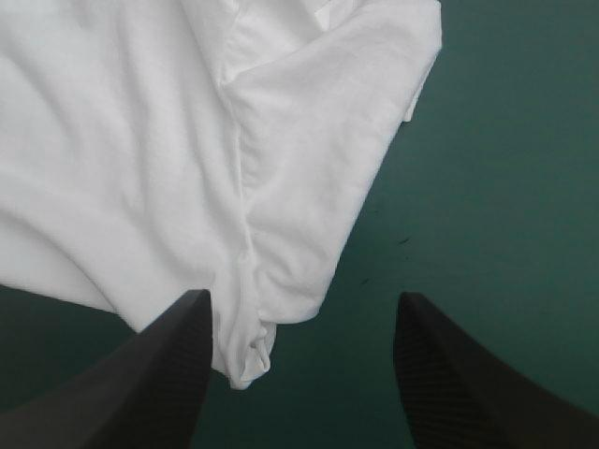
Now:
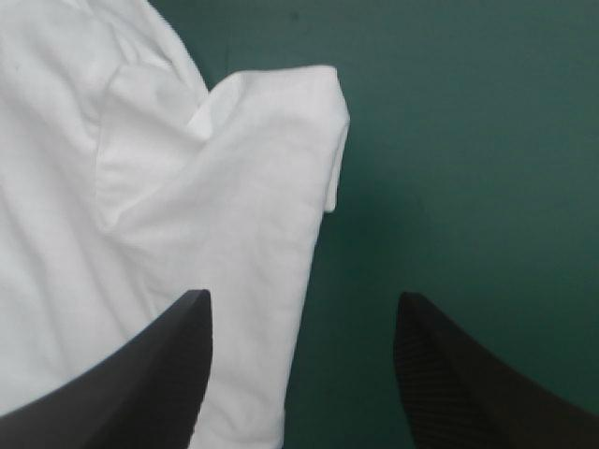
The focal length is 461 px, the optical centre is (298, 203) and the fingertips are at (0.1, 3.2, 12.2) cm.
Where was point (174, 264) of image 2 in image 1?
[271, 127]
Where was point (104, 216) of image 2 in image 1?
[225, 71]
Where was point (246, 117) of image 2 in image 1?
[363, 19]
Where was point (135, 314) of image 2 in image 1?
[221, 168]
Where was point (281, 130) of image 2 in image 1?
[388, 37]
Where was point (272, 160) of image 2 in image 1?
[373, 61]
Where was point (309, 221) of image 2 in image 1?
[393, 117]
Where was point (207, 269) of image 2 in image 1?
[292, 144]
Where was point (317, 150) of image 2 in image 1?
[413, 60]
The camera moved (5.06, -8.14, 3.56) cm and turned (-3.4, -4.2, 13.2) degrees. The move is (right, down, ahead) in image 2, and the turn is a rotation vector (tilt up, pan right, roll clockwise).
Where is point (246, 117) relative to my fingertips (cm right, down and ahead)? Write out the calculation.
Match in image 1: (363, 19)
Lens distortion: small
Corrected for the turn = (363, 19) rotated by (3.4, 4.2, -13.2) degrees = (351, -30)
Shift in y = -30 - 117 = -147 px
Pixels from centre = -30 - 203 = -233 px
Depth = (focal length * move down - pixels from centre * move ahead) / shift = (461 * (-8.14) - (-233) * 3.56) / (-147) = (-3752.54 - (-829.48)) / (-147) = -2923.06 / (-147) = 19.9 cm
Right of the camera = (x - centre x) * depth / focal length = (246 - 298) * 19.9 / 461 = -2.2 cm
Down from the camera = (y - centre y) * depth / focal length = (117 - 203) * 19.9 / 461 = -3.7 cm
From the fingertips = (right, down, depth) - fingertips = (-2.2, -3.7, 19.9) - (0.1, 3.2, 12.2) = (-2.3, -6.9, 7.7) cm
Is that point where the fingertips would close? no
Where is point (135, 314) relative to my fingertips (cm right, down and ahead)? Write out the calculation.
Match in image 1: (221, 168)
Lens distortion: small
Corrected for the turn = (221, 168) rotated by (3.4, 4.2, -13.2) degrees = (246, 156)
Shift in y = 156 - 314 = -158 px
Pixels from centre = 156 - 203 = -47 px
Depth = (focal length * move down - pixels from centre * move ahead) / shift = (461 * (-8.14) - (-47) * 3.56) / (-158) = (-3752.54 - (-167.32)) / (-158) = -3585.22 / (-158) = 22.7 cm
Right of the camera = (x - centre x) * depth / focal length = (135 - 298) * 22.7 / 461 = -8.0 cm
Down from the camera = (y - centre y) * depth / focal length = (314 - 203) * 22.7 / 461 = 5.5 cm
From the fingertips = (right, down, depth) - fingertips = (-8.0, 5.5, 22.7) - (0.1, 3.2, 12.2) = (-8.1, 2.3, 10.5) cm
Is that point where the fingertips would close? no
